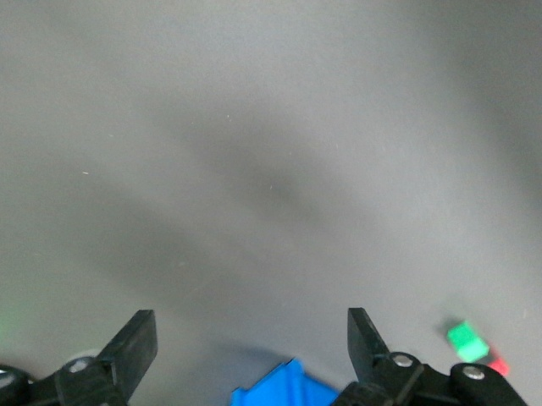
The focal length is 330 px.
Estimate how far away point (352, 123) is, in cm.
35.5
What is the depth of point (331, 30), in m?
0.31
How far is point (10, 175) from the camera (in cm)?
37.0
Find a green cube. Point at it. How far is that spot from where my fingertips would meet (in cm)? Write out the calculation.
Where the fingertips would meet: at (253, 330), depth ≈ 16.4 cm
Green cube: at (471, 348), depth ≈ 49.4 cm
Forward = object depth - fingertip depth = 49.4 - 16.4 = 33.0 cm
Right of the fingertips ≈ 31.1 cm
Down from the fingertips ≈ 15.4 cm
Distance = √(forward² + right² + down²) = √(33.0² + 31.1² + 15.4²) = 47.9 cm
